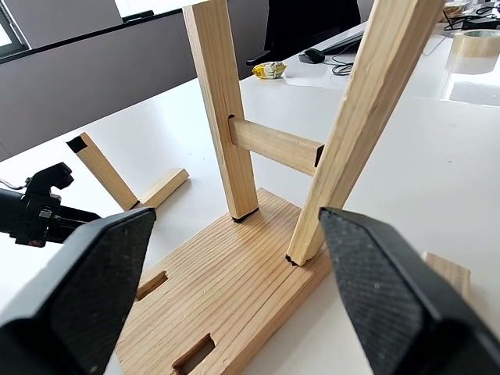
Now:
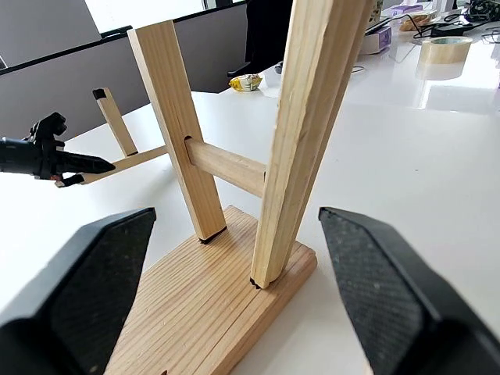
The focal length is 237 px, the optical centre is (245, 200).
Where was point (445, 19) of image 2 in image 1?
[477, 12]
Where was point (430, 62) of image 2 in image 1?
[462, 55]
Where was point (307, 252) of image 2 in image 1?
hidden
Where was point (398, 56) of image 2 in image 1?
[427, 48]
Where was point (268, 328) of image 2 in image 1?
[302, 303]
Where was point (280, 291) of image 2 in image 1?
[317, 268]
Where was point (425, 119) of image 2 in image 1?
[458, 111]
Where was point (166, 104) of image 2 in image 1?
[214, 81]
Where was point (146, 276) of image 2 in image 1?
[183, 249]
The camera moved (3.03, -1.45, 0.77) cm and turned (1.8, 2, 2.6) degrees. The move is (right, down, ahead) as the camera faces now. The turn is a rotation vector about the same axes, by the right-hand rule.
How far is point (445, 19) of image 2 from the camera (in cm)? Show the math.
In image 1: (477, 12)
Lens distortion: too large to triangulate
Depth by eye ≈ 88.6 cm
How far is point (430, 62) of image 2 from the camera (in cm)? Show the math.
In image 1: (462, 55)
Lens distortion: small
Corrected for the turn = (462, 55) rotated by (-1.8, -2, -2.6) degrees = (437, 60)
Parallax in x = 437 − 430 = 7 px, too small to triangulate
Depth by eye ≈ 63.0 cm
